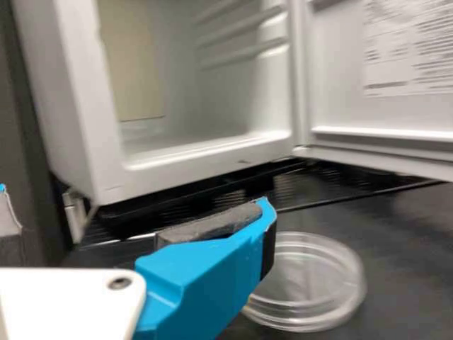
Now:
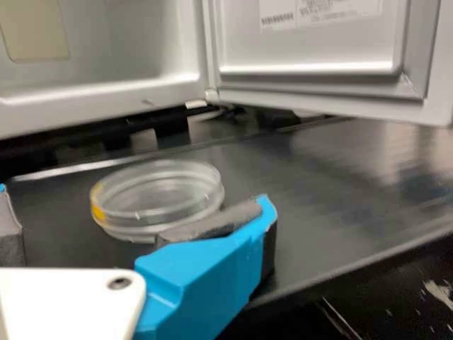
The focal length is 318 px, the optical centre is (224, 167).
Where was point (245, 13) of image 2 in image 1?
[345, 78]
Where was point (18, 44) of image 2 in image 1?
[123, 107]
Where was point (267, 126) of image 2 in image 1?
[366, 186]
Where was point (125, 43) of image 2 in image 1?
[214, 102]
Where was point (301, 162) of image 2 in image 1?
[424, 235]
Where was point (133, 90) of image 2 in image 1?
[232, 151]
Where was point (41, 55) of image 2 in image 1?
[141, 115]
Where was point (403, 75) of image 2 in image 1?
out of view
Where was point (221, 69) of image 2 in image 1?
[312, 129]
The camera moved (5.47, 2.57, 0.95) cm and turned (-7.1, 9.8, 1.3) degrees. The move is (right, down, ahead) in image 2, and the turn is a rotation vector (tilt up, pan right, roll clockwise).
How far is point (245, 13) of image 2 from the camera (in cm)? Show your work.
Match in image 1: (345, 78)
Lens distortion: small
Without the rotation = (345, 78) rotated by (7.1, -9.8, -1.3) degrees = (287, 37)
Parallax in x = 287 - 245 = 42 px
Pixels from centre = 287 - 224 = 63 px
Depth = (focal length * move right - pixels from centre * move ahead) / parallax = (318 * 5.47 - 63 * 0.95) / 42 = (1739.46 - 59.85) / 42 = 1679.61 / 42 = 40.0 cm
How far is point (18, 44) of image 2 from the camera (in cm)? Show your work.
Match in image 1: (123, 107)
Lens distortion: small
Without the rotation = (123, 107) rotated by (7.1, -9.8, -1.3) degrees = (52, 62)
Parallax in x = 52 - 18 = 34 px
Pixels from centre = 52 - 224 = -172 px
Depth = (focal length * move right - pixels from centre * move ahead) / parallax = (318 * 5.47 - (-172) * 0.95) / 34 = (1739.46 - (-163.4)) / 34 = 1902.86 / 34 = 56.0 cm
